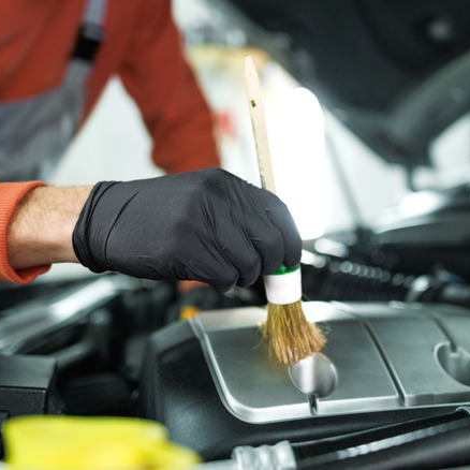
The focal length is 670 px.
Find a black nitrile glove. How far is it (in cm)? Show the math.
Pixel: (187, 229)
Edge pixels: (75, 224), (298, 233)
Size in the image = sqrt((298 - 75)^2 + (233 - 224)^2) = 223 px
Physical size ≈ 18.1 cm
Distance from the camera = focal length * physical size / size in the image = 670 * 18.1 / 223 = 54.4 cm
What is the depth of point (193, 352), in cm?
52.2
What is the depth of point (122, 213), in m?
0.54
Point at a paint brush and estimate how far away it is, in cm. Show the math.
Pixel: (282, 281)
Edge pixels: (248, 56), (295, 361)
Size in the image = sqrt((295 - 248)^2 + (361 - 56)^2) = 309 px
Physical size ≈ 24.2 cm
Distance from the camera = focal length * physical size / size in the image = 670 * 24.2 / 309 = 52.5 cm
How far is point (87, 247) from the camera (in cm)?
55.5
